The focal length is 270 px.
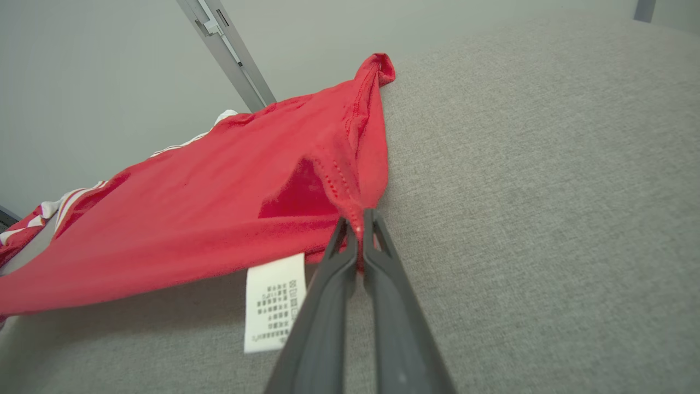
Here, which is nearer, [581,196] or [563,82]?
[581,196]

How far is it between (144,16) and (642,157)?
2.731 ft

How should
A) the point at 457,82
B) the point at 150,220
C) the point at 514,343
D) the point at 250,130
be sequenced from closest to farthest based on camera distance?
the point at 514,343 → the point at 150,220 → the point at 457,82 → the point at 250,130

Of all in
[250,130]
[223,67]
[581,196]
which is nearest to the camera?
[581,196]

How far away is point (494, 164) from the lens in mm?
181

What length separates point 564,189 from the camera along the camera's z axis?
15.4cm

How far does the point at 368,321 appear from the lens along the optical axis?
14.3 cm

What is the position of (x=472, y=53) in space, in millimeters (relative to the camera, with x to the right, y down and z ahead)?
(142, -163, 307)

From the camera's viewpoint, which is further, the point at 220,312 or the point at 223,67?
the point at 223,67

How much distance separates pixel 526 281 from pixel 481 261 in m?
0.022

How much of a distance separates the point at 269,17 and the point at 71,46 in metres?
0.469

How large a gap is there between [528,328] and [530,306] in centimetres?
1.0

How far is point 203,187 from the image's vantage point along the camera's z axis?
252mm

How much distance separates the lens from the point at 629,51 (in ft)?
0.728

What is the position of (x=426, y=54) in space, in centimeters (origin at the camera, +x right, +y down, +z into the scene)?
(10.4, -18.9, 36.0)

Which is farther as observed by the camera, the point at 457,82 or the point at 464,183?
the point at 457,82

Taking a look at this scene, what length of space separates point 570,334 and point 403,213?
102mm

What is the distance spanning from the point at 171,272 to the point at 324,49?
627mm

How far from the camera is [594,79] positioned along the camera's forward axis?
0.209 meters

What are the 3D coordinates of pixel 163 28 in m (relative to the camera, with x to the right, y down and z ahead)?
(-0.414, -0.373, 0.586)

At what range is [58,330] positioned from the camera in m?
0.223

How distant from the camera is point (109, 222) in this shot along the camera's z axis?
256 millimetres

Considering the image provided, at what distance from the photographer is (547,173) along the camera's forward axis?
164mm
